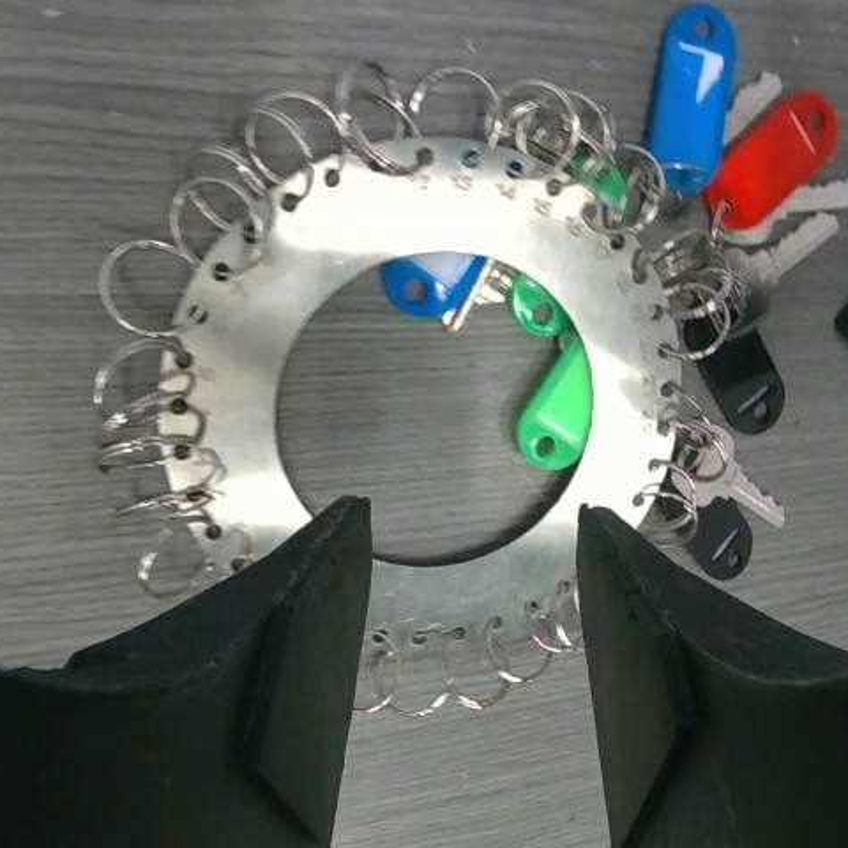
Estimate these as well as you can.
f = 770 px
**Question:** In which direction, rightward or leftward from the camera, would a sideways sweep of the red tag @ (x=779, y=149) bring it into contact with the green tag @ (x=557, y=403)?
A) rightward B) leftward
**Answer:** B

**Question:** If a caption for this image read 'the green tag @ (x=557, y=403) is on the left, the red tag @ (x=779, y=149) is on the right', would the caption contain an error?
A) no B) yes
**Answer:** A

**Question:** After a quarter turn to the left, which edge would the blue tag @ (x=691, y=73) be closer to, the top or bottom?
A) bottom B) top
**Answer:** B

